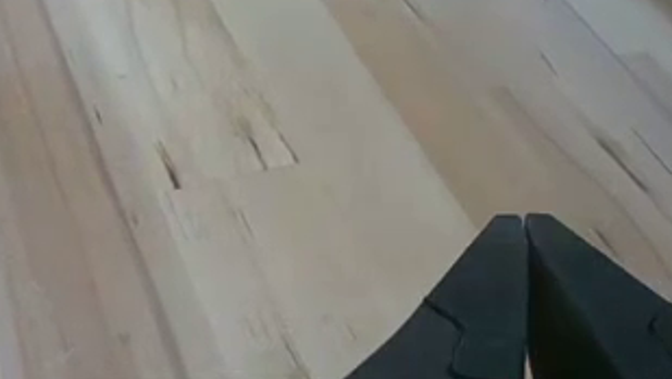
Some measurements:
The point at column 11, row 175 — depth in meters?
The point at column 11, row 175 is at a depth of 0.202 metres.
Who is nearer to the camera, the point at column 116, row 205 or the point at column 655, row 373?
Between the point at column 116, row 205 and the point at column 655, row 373, the lens is nearest to the point at column 655, row 373.
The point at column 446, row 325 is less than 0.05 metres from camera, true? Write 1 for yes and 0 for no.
0
